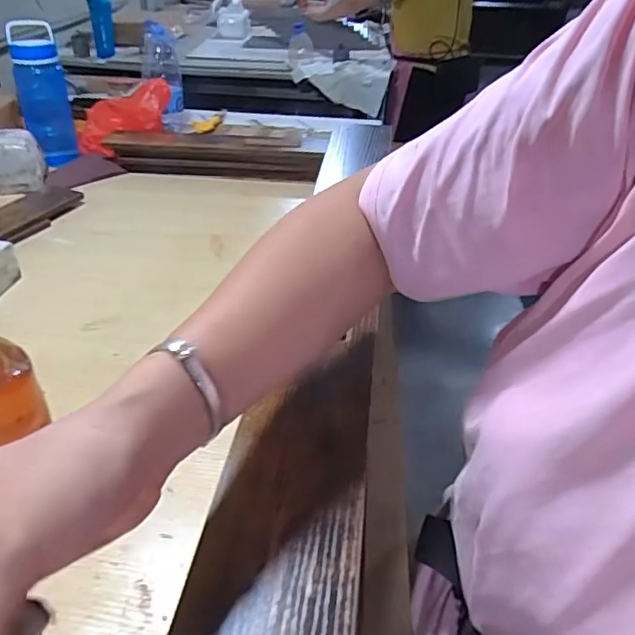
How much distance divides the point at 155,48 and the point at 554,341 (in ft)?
4.516

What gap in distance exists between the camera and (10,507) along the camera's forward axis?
174 mm

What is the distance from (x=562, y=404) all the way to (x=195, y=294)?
62.9 cm

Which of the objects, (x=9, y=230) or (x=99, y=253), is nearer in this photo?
(x=99, y=253)

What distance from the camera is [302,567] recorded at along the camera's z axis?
0.908 feet

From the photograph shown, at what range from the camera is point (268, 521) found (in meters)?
0.298

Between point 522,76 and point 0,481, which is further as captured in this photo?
point 522,76

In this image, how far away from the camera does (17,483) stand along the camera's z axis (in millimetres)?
181

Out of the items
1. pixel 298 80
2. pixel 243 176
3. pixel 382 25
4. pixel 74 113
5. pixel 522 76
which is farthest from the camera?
pixel 382 25

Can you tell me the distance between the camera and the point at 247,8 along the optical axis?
2430 mm

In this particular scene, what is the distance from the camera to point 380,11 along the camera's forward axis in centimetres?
204.9

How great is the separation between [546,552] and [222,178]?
100.2 centimetres

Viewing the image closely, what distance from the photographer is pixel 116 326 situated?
70.6 cm

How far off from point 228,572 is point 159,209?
823 millimetres

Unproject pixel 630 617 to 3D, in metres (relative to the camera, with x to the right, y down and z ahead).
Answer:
(0.115, 0.111, 0.207)

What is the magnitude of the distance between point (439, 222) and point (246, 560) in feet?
0.665

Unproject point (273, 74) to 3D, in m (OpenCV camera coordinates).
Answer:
(-0.163, -0.888, 1.932)

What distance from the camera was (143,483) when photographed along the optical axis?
0.219 metres

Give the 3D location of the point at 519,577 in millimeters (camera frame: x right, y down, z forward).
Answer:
(92, 119, 253)

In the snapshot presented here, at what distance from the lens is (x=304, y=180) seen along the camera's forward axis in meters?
1.112

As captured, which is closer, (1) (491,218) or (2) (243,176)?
(1) (491,218)

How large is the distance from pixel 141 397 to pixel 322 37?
209.4 cm

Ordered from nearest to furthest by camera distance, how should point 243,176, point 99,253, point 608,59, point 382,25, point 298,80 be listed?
1. point 608,59
2. point 99,253
3. point 243,176
4. point 298,80
5. point 382,25
